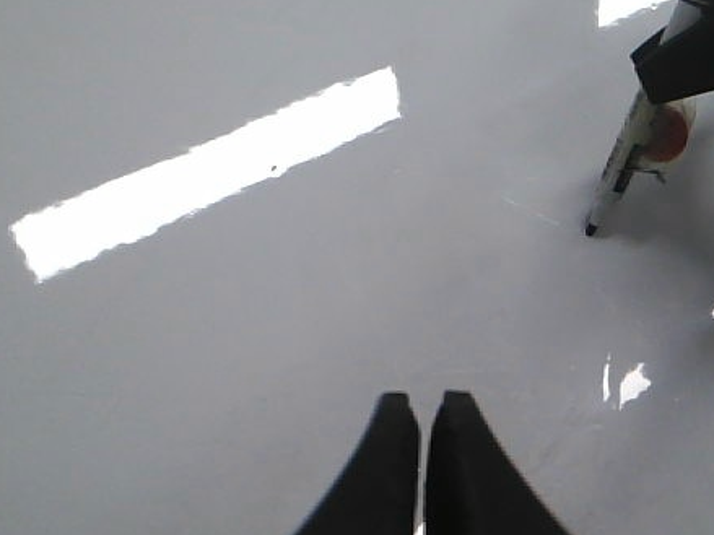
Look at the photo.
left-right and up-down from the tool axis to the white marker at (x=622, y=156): Right: 0.104 meters; down: 0.038 meters.
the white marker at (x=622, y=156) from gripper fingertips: 0.311 meters.
